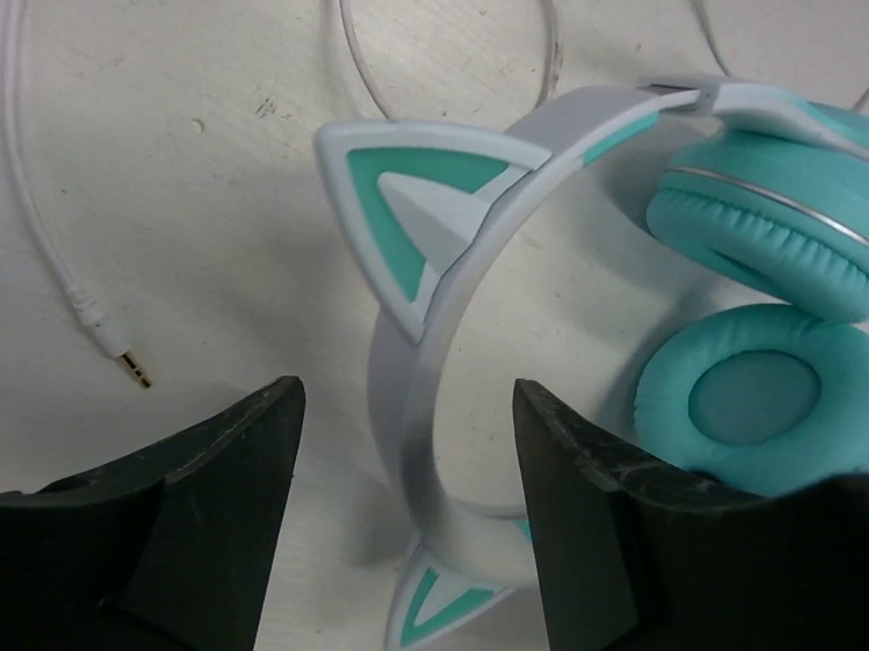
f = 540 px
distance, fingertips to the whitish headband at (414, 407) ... 0.027 meters
